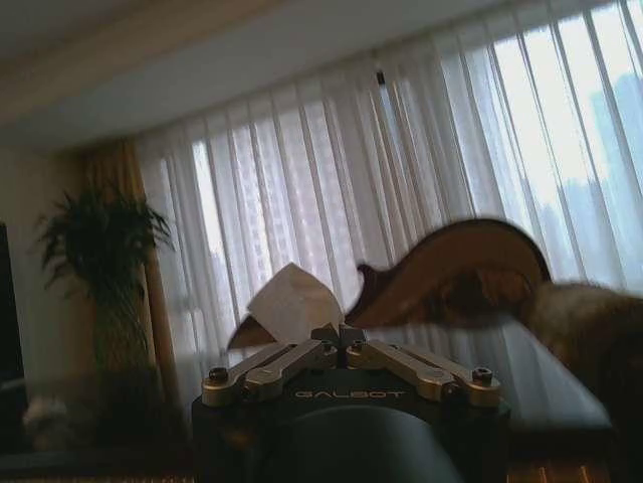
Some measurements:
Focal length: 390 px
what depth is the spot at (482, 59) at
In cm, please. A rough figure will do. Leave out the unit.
243
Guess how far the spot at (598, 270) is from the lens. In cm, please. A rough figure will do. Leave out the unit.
217
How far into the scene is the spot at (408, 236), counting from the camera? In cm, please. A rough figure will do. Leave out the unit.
249
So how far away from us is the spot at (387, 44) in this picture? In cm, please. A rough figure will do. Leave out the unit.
262
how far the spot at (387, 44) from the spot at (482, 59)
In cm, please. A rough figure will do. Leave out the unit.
62
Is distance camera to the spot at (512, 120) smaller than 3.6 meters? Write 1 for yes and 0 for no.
1
